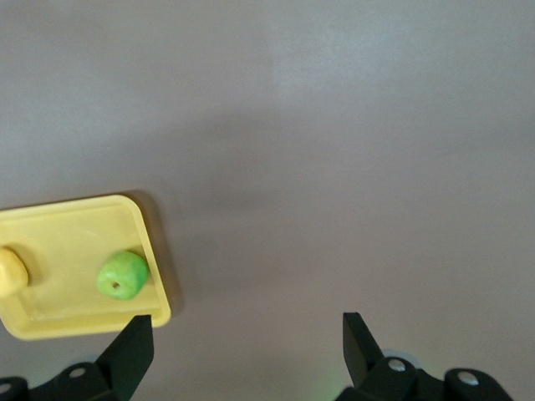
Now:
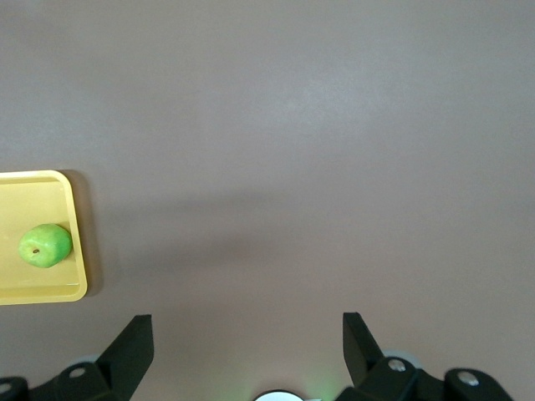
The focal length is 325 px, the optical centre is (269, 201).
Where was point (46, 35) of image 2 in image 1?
[84, 33]
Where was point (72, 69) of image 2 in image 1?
[121, 73]
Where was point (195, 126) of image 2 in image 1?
[274, 127]
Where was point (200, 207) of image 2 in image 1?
[285, 218]
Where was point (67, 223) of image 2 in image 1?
[139, 247]
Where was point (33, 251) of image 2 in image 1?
[113, 286]
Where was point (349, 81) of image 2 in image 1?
[467, 52]
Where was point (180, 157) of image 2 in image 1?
[259, 165]
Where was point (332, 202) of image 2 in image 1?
[439, 200]
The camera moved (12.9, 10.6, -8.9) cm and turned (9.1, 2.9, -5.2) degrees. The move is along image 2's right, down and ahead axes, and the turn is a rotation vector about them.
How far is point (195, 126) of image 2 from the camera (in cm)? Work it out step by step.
In image 1: (274, 127)
Lens distortion: small
With the camera's turn undone = (274, 127) rotated by (-9.1, -2.9, 5.2) degrees = (262, 180)
Parallax in x = 262 - 195 = 67 px
Pixels from centre = 262 - 269 = -7 px
Depth = (focal length * move right - pixels from centre * move ahead) / parallax = (325 * 12.9 - (-7) * (-8.9)) / 67 = (4192.5 - 62.3) / 67 = 4130.2 / 67 = 61.6 cm
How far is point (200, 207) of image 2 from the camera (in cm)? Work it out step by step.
In image 1: (285, 218)
Lens distortion: small
With the camera's turn undone = (285, 218) rotated by (-9.1, -2.9, 5.2) degrees = (265, 271)
Parallax in x = 265 - 200 = 65 px
Pixels from centre = 265 - 269 = -4 px
Depth = (focal length * move right - pixels from centre * move ahead) / parallax = (325 * 12.9 - (-4) * (-8.9)) / 65 = (4192.5 - 35.6) / 65 = 4156.9 / 65 = 64.0 cm
